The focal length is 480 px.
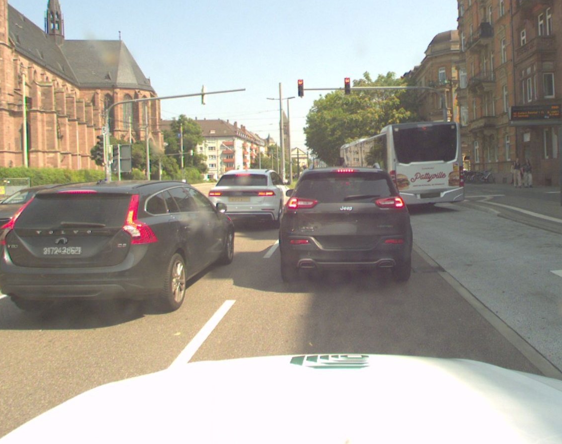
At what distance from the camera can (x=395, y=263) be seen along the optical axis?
6397mm

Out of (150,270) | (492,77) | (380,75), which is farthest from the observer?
(380,75)

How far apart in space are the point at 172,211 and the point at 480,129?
3810 centimetres

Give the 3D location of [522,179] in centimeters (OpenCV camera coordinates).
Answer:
(1470, -252, 2794)

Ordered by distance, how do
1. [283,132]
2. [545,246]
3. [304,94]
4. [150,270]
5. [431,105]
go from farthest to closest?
1. [431,105]
2. [283,132]
3. [304,94]
4. [545,246]
5. [150,270]

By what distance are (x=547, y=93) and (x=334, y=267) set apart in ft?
93.3

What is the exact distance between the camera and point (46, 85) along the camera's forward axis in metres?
71.0

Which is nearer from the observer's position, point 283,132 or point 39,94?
point 283,132

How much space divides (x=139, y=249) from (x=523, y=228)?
29.3 feet

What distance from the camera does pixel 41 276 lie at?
5263 millimetres

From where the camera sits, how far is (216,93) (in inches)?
921

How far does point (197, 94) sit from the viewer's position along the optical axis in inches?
925

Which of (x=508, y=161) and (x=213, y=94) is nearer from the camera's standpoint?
(x=213, y=94)

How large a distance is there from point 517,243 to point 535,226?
266cm

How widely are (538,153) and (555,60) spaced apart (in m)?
6.00

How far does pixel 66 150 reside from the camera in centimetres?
7716

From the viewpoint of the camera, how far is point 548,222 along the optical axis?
37.1 ft

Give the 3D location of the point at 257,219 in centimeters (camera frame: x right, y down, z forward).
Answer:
(-55, -11, 1293)

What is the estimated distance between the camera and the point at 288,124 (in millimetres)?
54259

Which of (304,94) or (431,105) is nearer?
(304,94)

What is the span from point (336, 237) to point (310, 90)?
18.2m

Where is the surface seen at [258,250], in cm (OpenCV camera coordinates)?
(-39, 53, 991)

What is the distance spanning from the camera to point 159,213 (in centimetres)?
547
